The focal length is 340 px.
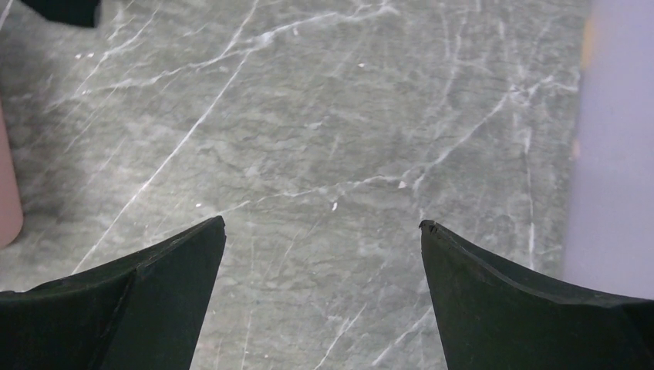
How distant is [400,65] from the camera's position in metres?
0.36

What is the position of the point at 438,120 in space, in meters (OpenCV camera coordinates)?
(0.115, -0.068, 0.364)

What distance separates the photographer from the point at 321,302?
320mm

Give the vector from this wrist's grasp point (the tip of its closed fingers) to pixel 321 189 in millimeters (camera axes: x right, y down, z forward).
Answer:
(-6, -13, 184)

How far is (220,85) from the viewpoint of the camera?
33.0cm

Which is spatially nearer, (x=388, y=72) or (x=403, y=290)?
(x=403, y=290)

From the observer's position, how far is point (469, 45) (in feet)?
1.26

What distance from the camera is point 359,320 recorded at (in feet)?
1.06

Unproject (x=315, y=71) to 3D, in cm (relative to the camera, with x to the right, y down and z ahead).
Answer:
(-1.8, -11.7, 34.8)

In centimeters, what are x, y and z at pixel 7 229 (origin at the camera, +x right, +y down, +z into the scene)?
(-26.7, 3.8, 27.1)

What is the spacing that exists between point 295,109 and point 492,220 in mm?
240

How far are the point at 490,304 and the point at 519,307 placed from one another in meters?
0.01

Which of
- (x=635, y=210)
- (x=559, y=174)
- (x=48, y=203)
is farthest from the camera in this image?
(x=559, y=174)

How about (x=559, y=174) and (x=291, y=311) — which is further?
(x=559, y=174)

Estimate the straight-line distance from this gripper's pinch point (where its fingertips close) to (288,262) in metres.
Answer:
0.18

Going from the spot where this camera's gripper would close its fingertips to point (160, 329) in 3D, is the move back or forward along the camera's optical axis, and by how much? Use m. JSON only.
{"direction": "back", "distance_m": 0.054}

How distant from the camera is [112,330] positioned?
7.5 cm

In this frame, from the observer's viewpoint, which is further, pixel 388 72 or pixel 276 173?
pixel 388 72

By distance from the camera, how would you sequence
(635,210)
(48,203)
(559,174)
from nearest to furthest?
(48,203)
(635,210)
(559,174)

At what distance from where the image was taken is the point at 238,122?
32.8 cm

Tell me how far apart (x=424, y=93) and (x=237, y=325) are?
0.30m

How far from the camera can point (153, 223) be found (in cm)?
30.4

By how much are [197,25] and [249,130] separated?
0.394 ft

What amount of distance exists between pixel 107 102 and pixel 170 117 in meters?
0.06

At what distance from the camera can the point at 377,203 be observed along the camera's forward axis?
1.120 ft

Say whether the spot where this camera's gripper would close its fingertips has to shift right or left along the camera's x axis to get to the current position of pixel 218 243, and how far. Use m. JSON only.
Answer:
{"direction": "left", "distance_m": 0.043}

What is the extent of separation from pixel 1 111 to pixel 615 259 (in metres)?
0.58
